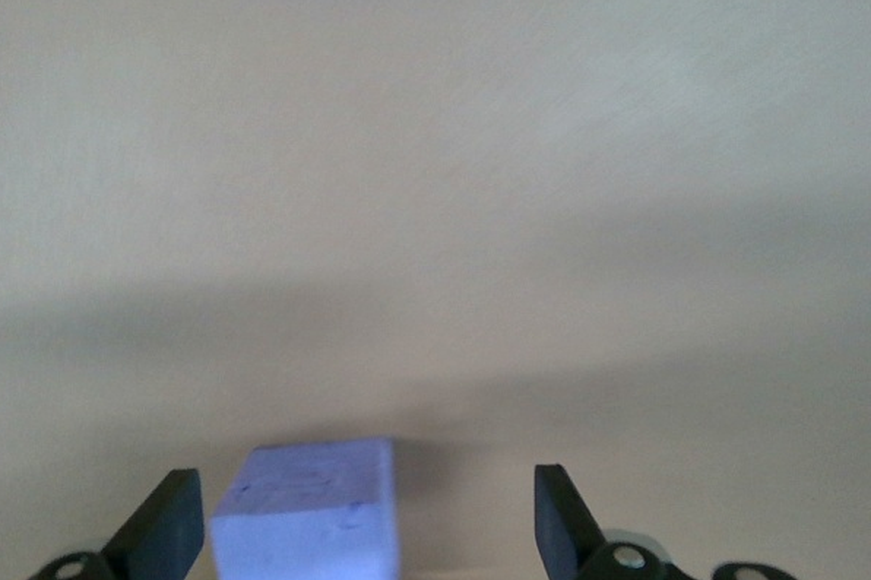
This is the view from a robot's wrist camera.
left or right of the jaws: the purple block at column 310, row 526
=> Left!
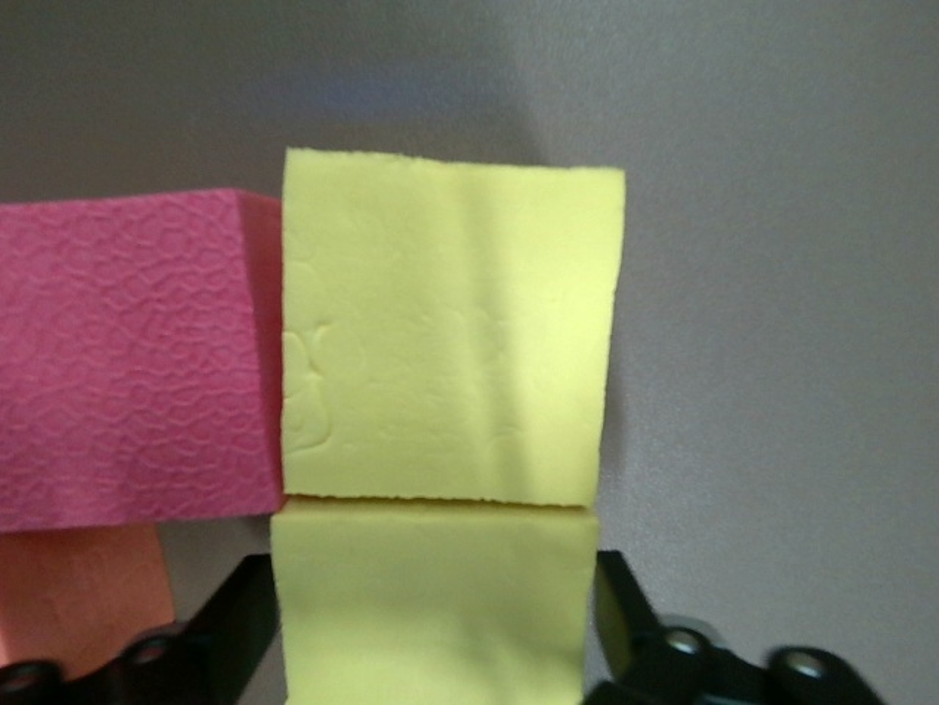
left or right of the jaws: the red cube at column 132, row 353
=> Left!
